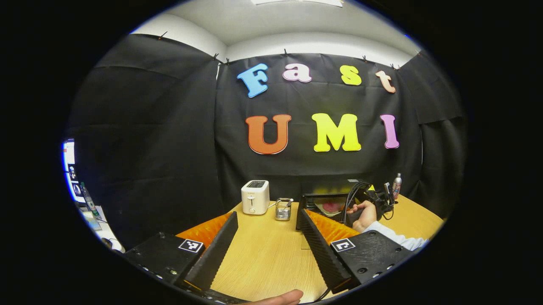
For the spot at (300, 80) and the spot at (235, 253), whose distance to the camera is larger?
The farther one is the spot at (300, 80).
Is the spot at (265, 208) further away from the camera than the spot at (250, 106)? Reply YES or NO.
NO
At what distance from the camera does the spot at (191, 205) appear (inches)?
Around 28.2 inches.
